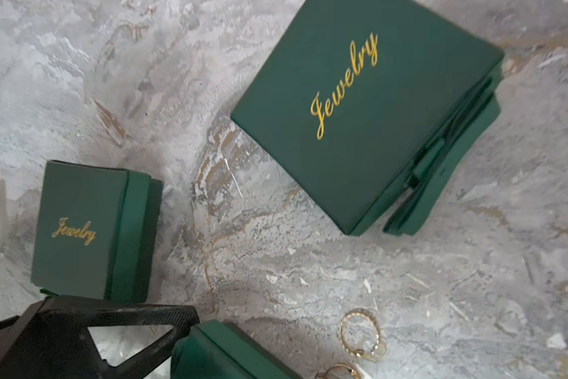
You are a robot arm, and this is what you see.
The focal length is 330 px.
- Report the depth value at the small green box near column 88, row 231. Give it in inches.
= 8.5
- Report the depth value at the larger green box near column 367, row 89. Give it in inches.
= 5.6
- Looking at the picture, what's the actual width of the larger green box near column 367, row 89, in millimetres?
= 99
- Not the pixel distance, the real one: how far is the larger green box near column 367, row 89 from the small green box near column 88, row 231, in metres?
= 0.188
